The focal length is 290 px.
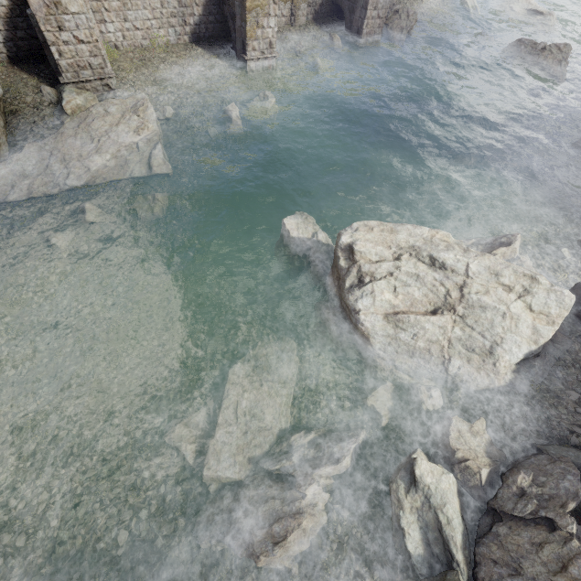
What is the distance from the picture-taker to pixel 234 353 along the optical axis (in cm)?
1005

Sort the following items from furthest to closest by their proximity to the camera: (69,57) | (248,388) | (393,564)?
(69,57)
(248,388)
(393,564)

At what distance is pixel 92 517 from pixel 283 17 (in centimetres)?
2825

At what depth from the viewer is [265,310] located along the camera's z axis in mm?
11020

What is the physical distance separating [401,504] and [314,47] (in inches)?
1031

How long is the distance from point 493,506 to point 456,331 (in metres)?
4.16

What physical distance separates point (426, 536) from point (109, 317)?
11.1m

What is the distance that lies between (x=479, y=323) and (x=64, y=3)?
65.9ft

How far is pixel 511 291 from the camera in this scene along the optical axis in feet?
27.3

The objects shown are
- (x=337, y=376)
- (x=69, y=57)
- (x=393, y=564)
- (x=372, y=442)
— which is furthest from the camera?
(x=69, y=57)

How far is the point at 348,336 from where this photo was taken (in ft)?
31.5

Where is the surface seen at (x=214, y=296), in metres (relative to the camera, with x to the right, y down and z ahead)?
(-2.92, 0.25, 11.21)

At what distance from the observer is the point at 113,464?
8.03m

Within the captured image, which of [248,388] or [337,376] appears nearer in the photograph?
[248,388]

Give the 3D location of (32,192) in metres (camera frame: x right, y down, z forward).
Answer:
(-10.53, -3.99, 11.93)

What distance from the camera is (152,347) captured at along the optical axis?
991 centimetres

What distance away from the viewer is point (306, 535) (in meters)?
6.64

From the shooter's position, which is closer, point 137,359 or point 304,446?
point 304,446

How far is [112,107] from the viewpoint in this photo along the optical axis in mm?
13999

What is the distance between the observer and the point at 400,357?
29.3 feet

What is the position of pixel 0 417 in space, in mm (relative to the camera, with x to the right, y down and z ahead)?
(-8370, 3671, 8421)

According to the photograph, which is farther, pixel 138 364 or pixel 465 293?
pixel 138 364

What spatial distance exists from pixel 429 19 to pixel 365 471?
33606 millimetres
